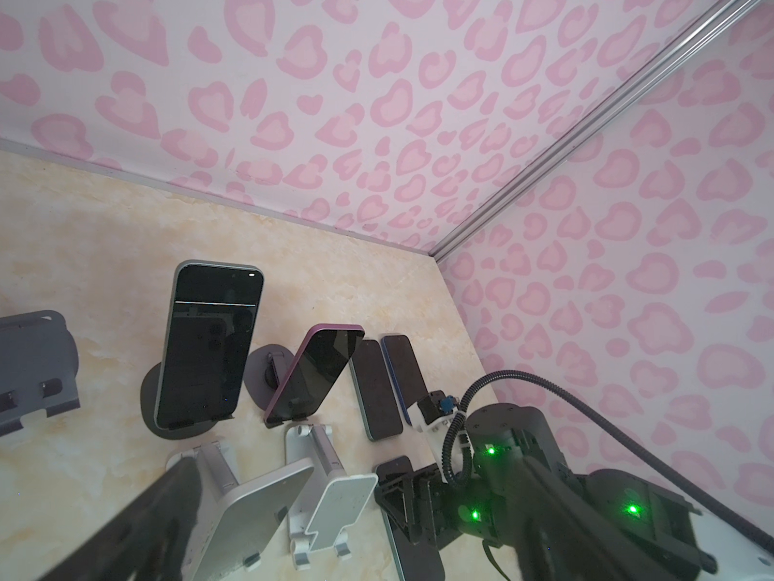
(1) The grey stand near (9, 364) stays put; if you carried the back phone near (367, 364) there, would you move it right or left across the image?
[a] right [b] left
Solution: b
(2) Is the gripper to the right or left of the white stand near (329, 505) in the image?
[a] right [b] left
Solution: a
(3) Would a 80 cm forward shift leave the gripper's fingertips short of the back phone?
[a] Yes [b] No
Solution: b
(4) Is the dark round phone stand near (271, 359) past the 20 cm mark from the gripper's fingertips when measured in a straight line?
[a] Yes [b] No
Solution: a
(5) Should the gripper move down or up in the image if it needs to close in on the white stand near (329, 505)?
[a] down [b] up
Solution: a
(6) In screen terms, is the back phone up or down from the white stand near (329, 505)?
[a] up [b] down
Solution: a
